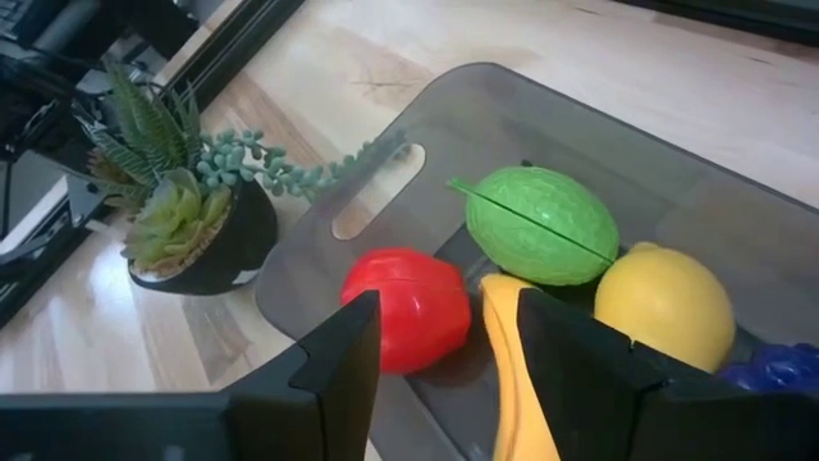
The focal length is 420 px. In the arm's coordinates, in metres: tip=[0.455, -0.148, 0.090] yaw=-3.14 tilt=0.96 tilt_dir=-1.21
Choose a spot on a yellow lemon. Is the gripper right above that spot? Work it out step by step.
Yellow lemon: at (660, 300)
Spot straight below the gripper: (513, 357)
Error right in the picture ≈ 0.053 m
Error up in the picture ≈ 0.012 m
Picture right, in the arm's axes = (cos(yaw), sin(yaw)) = (cos(-3.14), sin(-3.14)) = (-1.000, -0.002)
Picture up, in the arm's axes = (-sin(yaw), cos(yaw)) = (0.002, -1.000)
Move = error right * picture right + error up * picture up = 0.053 * (-1.000, -0.002) + 0.012 * (0.002, -1.000) = (-0.053, -0.012) m
Goal = tip + move = (0.455, -0.148) + (-0.053, -0.012) = (0.402, -0.160) m
Distance to move = sqrt((-0.053)^2 + (-0.012)^2) = 0.054 m
Lined up (within 0.02 m)? 0.054 >= 0.02, so no
